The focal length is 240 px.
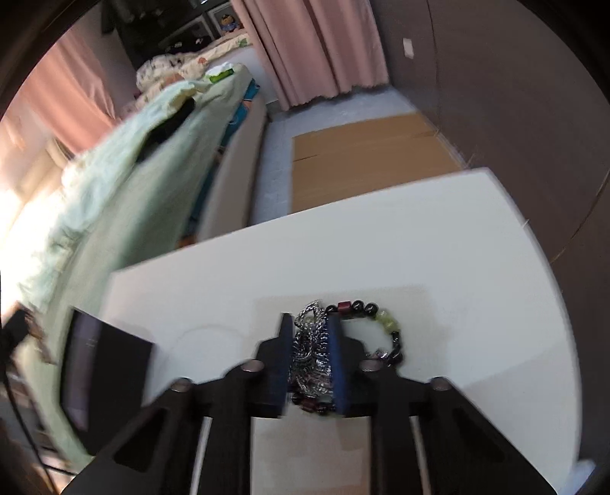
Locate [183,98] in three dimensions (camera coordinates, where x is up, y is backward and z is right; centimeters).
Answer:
(49.7, -50.6, -37.7)

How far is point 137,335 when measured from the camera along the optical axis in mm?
179

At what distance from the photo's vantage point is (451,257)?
125mm

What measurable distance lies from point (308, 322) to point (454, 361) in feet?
0.28

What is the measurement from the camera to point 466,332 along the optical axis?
103mm

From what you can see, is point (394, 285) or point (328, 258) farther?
point (328, 258)

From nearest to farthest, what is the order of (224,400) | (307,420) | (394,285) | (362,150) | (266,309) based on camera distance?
(224,400)
(307,420)
(394,285)
(266,309)
(362,150)

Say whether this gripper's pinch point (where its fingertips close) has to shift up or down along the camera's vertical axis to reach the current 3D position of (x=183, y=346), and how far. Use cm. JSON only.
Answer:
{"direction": "down", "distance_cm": 3.0}

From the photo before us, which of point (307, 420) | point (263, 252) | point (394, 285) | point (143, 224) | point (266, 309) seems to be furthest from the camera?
point (143, 224)

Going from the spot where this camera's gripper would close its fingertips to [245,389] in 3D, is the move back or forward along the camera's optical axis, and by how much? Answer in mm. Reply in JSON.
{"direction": "back", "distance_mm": 62}

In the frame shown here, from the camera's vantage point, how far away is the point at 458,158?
2.331 feet

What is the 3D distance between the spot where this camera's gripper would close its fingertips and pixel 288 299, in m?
0.03

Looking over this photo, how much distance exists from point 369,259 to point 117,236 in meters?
0.41

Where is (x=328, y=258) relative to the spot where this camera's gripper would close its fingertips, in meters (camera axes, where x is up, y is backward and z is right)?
(0.039, -0.026, 0.012)

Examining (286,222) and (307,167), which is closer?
(286,222)

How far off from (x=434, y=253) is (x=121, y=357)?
0.24 m

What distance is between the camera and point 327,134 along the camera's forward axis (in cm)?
103.5

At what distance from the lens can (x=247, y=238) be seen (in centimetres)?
19.0

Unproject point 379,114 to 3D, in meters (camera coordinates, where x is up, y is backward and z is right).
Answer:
(0.780, -1.015, 0.374)

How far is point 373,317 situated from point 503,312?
80mm

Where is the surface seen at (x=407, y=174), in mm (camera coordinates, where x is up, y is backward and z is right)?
(316, -751, 356)

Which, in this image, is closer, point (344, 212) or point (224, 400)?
point (224, 400)

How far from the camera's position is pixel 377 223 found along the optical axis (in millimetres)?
155

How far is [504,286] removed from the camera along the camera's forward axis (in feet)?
0.34

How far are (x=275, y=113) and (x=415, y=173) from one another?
42.05 inches

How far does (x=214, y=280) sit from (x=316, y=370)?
0.364 ft

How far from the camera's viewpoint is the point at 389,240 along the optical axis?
0.15m
